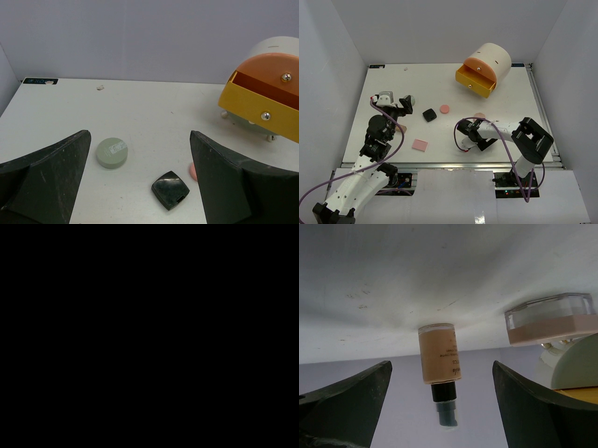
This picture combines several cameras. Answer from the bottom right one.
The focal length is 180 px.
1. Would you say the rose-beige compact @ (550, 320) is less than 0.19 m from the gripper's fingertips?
yes
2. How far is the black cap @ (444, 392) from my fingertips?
The fingertips are 0.037 m from the black cap @ (444, 392).
